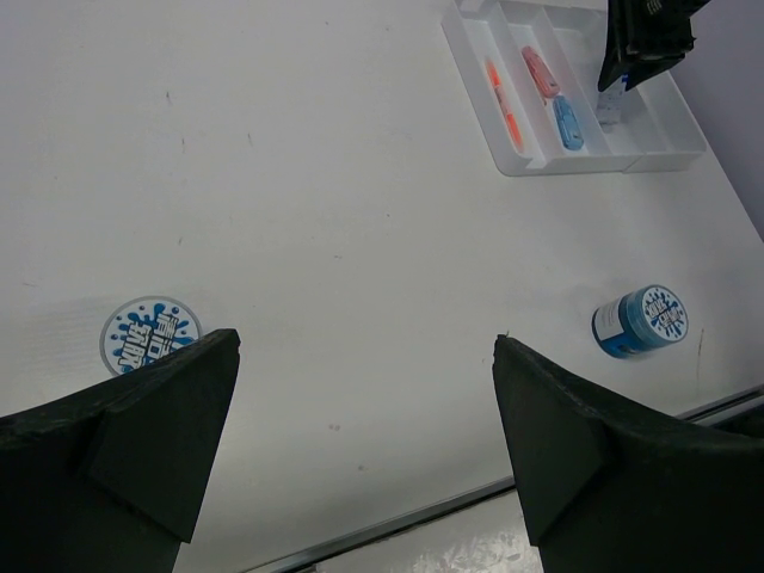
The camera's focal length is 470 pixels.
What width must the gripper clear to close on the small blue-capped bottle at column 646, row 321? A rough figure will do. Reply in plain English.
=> Approximately 61 mm.
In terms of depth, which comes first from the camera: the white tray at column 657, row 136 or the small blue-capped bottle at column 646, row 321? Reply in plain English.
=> The closer one is the small blue-capped bottle.
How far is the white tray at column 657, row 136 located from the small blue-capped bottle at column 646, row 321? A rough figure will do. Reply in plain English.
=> It's about 378 mm.
